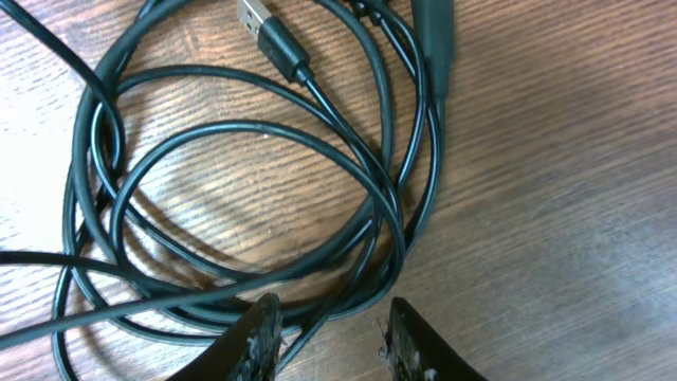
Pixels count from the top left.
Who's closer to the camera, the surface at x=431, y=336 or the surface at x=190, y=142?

Between the surface at x=431, y=336 and the surface at x=190, y=142, the one that comes first in depth is the surface at x=431, y=336.

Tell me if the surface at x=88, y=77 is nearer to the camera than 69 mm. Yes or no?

No

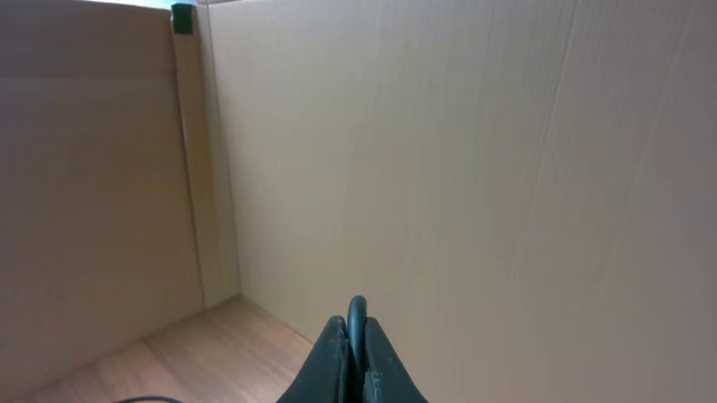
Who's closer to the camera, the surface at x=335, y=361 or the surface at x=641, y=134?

Between the surface at x=335, y=361 and the surface at x=641, y=134, the one that comes first in depth is the surface at x=335, y=361.

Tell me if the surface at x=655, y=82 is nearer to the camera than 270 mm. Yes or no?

No

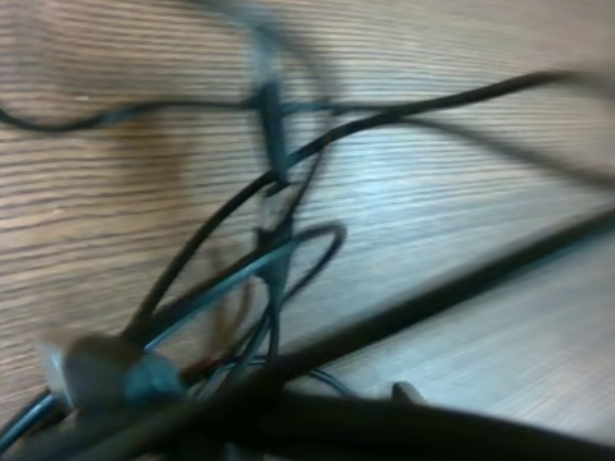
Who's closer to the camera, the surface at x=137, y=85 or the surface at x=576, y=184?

Between the surface at x=137, y=85 and the surface at x=576, y=184, the one that comes first in depth is the surface at x=137, y=85.

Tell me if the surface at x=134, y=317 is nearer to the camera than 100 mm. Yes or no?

No

